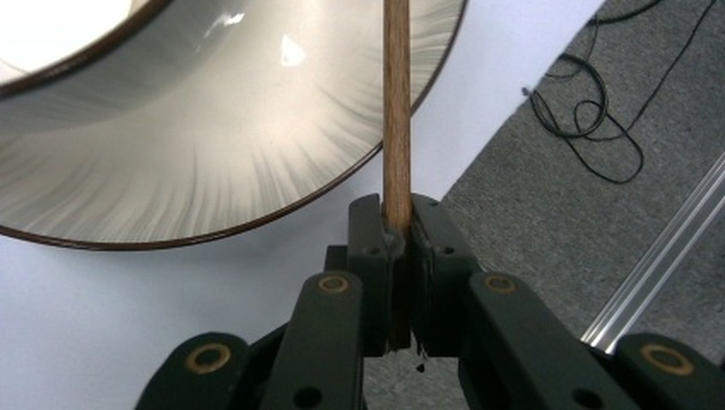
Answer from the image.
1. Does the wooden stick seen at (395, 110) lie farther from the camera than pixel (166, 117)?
No
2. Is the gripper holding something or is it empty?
The gripper is closed around something and is not empty.
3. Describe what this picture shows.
A black robot gripper holds a thin wooden stick over a glossy pale dish with a brown rim on a white surface, with grey carpet and a black cable off to the side.
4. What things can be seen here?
Gripper, wooden stick, brown-rimmed dish, white surface, black cable, metal bar, grey carpet
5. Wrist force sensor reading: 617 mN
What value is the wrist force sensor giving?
The wrist force sensor reads 617 mN.
